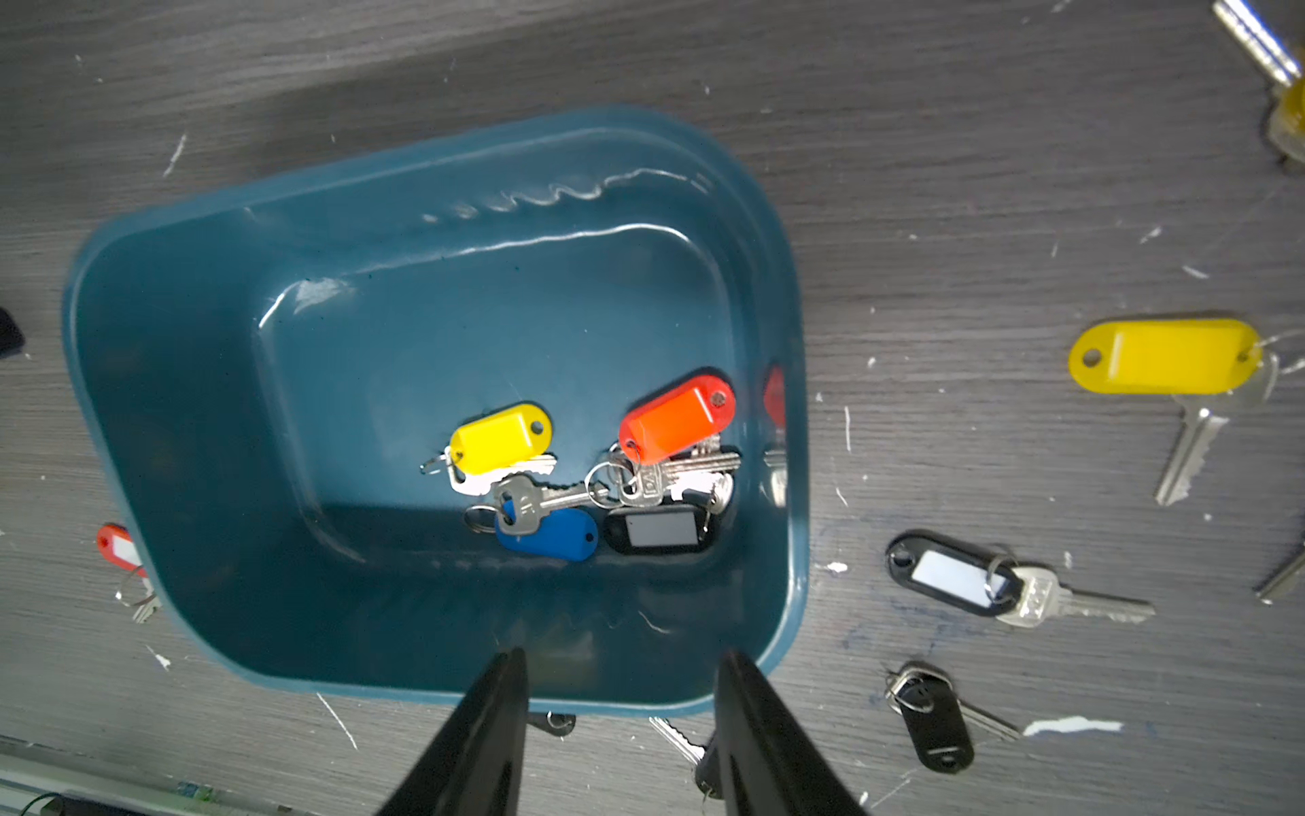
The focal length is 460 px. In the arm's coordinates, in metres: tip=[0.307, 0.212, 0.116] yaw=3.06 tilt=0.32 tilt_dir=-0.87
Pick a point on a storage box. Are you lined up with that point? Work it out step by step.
Storage box: at (176, 425)
Spot straight below the gripper: (691, 484)
Offset right in the picture ~ -0.189 m
Offset up in the picture ~ 0.025 m
Picture right, in the arm's axes = (cos(yaw), sin(yaw)) = (cos(3.06), sin(3.06)) = (-0.997, 0.082)
Picture up, in the arm's axes = (-sin(yaw), cos(yaw)) = (-0.082, -0.997)
Move = offset right * picture right + offset up * picture up = -0.189 * (-0.997, 0.082) + 0.025 * (-0.082, -0.997) = (0.186, -0.040) m
Target = tip + move = (0.307, 0.212) + (0.186, -0.040) = (0.493, 0.172) m
Length of the move = sqrt(0.186**2 + (-0.040)**2) = 0.190 m
Lined up (within 0.02 m)? 0.190 >= 0.02, so no
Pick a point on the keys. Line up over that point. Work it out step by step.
Keys: at (641, 483)
Spot straight below the gripper: (691, 484)
Offset right in the picture ~ -0.020 m
Offset up in the picture ~ -0.002 m
Picture right, in the arm's axes = (cos(yaw), sin(yaw)) = (cos(3.06), sin(3.06)) = (-0.997, 0.082)
Picture up, in the arm's axes = (-sin(yaw), cos(yaw)) = (-0.082, -0.997)
Move = offset right * picture right + offset up * picture up = -0.020 * (-0.997, 0.082) + (-0.002) * (-0.082, -0.997) = (0.020, 0.000) m
Target = tip + move = (0.307, 0.212) + (0.020, 0.000) = (0.327, 0.212) m
Length of the move = sqrt(0.020**2 + 0.000**2) = 0.02000 m
Lined up before the move (within 0.02 m)? 0.02000 >= 0.02, so no
